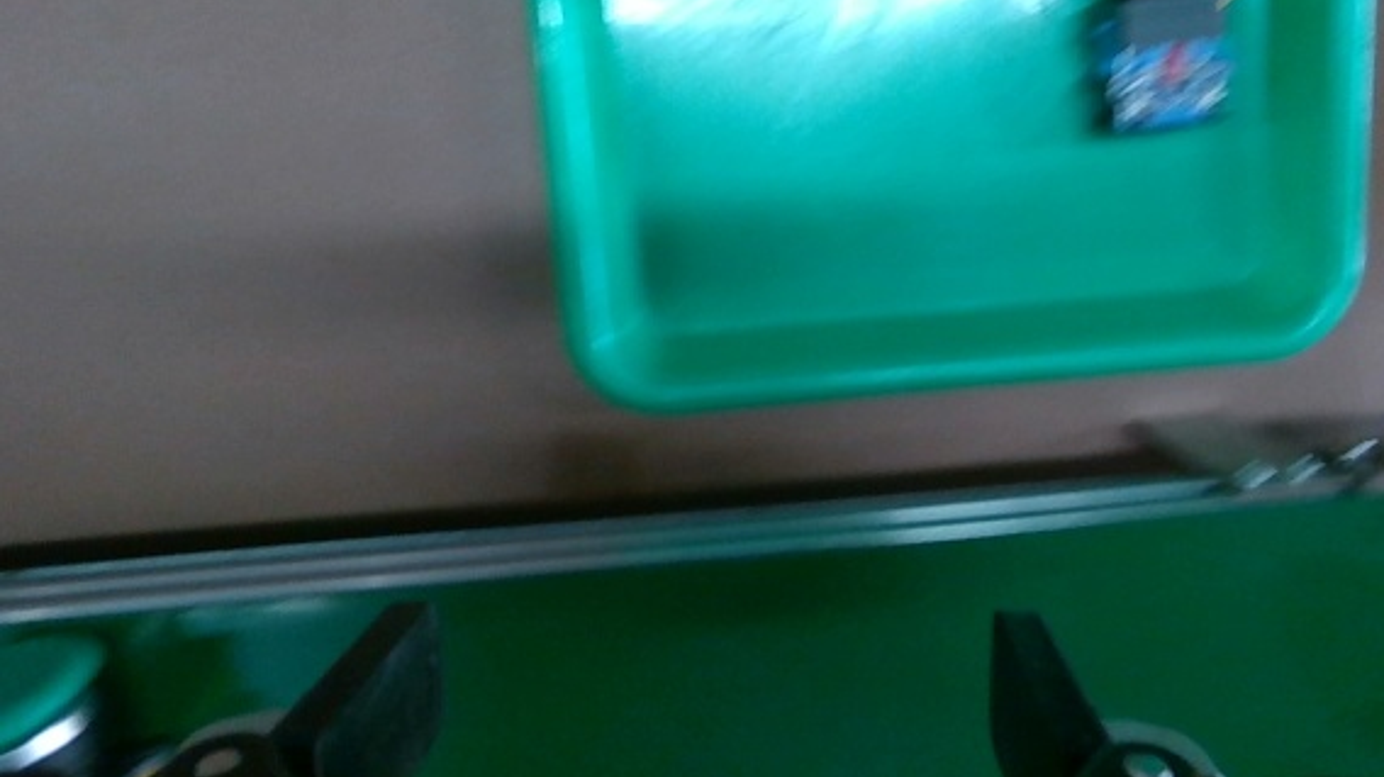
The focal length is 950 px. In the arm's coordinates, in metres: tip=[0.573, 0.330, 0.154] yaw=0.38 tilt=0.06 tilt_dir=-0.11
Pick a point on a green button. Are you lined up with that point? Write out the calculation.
Green button: pixel (45, 671)
Going straight down, the gripper lands at: (726, 419)
Gap right in the image ~ -0.182 m
Gap up in the image ~ -0.051 m
Image right, in the arm's axes = (cos(yaw), sin(yaw)) = (cos(0.38), sin(0.38)) = (0.929, 0.371)
Image up, in the arm's axes = (-sin(yaw), cos(yaw)) = (-0.371, 0.929)
Move = gap right * image right + gap up * image up = -0.182 * (0.929, 0.371) + (-0.051) * (-0.371, 0.929) = (-0.150, -0.115) m
New position = tip + move = (0.573, 0.330) + (-0.150, -0.115) = (0.423, 0.215) m
Distance to move = sqrt((-0.150)**2 + (-0.115)**2) = 0.189 m
Lined up (within 0.02 m)? 0.189 >= 0.02, so no
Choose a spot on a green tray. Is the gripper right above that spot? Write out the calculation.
Green tray: pixel (841, 176)
Going straight down, the gripper lands at: (726, 419)
Gap right in the image ~ 0.039 m
Gap up in the image ~ 0.076 m
Image right, in the arm's axes = (cos(yaw), sin(yaw)) = (cos(0.38), sin(0.38)) = (0.929, 0.371)
Image up, in the arm's axes = (-sin(yaw), cos(yaw)) = (-0.371, 0.929)
Move = gap right * image right + gap up * image up = 0.039 * (0.929, 0.371) + 0.076 * (-0.371, 0.929) = (0.008, 0.085) m
New position = tip + move = (0.573, 0.330) + (0.008, 0.085) = (0.581, 0.415) m
Distance to move = sqrt(0.008**2 + 0.085**2) = 0.085 m
Lined up (within 0.02 m)? 0.085 >= 0.02, so no
